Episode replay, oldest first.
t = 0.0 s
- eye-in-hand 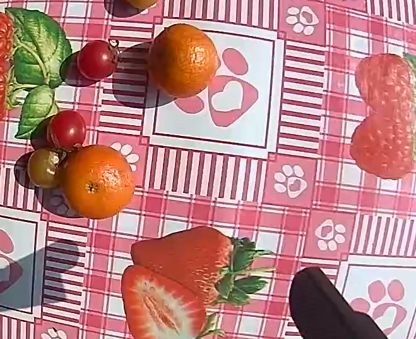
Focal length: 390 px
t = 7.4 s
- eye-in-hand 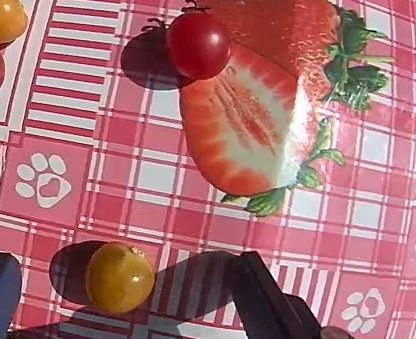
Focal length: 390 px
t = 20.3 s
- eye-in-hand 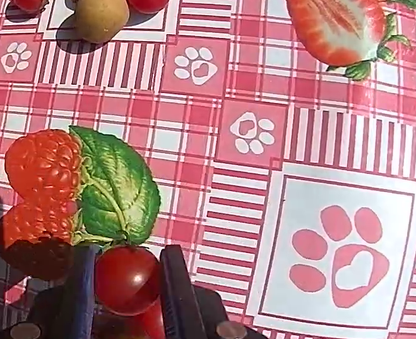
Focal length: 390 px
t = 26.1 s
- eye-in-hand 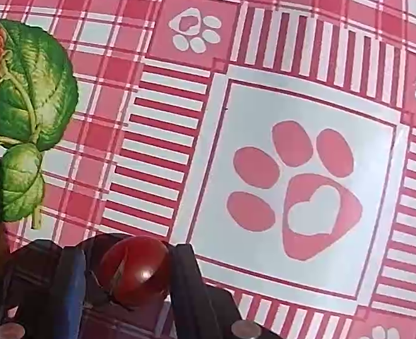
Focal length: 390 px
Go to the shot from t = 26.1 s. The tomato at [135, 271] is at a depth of 112 mm.
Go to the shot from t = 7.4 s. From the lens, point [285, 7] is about 138 mm away.
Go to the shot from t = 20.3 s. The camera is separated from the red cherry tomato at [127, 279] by 105 mm.
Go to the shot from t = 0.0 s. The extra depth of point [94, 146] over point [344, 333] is 114 mm.
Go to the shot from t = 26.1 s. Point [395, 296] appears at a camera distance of 126 mm.
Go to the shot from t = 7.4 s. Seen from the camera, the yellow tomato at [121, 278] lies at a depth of 108 mm.
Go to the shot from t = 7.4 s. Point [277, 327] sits 85 mm from the camera.
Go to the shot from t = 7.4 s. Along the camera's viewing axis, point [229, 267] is 130 mm out.
